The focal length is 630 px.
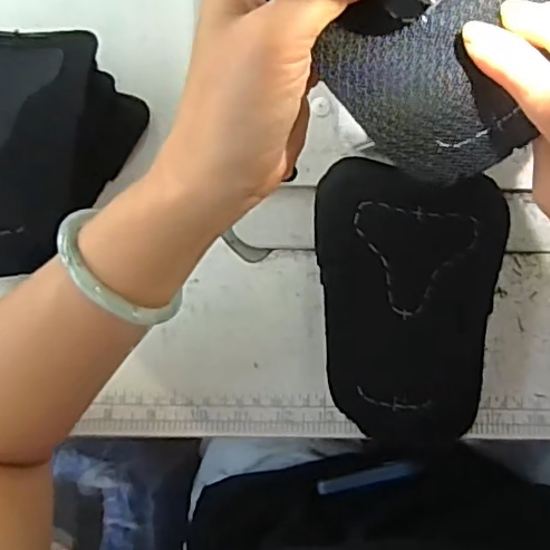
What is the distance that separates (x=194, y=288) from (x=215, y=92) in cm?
20.5

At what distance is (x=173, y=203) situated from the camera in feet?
0.809

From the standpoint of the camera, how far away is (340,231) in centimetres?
35.7

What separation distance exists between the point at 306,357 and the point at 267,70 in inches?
8.59

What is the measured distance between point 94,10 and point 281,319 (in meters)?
0.264

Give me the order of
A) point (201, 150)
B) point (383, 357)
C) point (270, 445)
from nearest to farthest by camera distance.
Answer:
point (201, 150), point (383, 357), point (270, 445)

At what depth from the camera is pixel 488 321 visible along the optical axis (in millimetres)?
383

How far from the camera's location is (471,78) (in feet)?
0.697

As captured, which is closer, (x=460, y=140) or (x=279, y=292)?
(x=460, y=140)

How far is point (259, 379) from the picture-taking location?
400 mm

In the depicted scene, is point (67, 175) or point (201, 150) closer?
point (201, 150)

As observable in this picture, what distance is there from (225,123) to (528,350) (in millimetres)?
253

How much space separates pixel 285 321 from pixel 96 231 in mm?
160

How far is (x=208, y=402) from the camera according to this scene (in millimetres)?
403

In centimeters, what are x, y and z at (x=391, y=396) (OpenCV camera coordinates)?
(6.4, 6.6, 34.3)

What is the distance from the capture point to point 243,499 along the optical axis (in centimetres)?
57.6

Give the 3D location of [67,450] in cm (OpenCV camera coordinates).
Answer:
(-17.5, 15.1, 59.6)

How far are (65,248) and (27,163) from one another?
0.411ft

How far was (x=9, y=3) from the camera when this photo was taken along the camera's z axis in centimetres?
47.3

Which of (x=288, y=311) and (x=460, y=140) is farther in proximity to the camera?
(x=288, y=311)

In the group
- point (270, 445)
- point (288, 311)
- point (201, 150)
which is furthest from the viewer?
point (270, 445)

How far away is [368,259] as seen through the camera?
1.157 feet

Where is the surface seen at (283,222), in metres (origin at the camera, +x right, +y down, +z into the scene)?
(0.007, -0.034, 0.405)
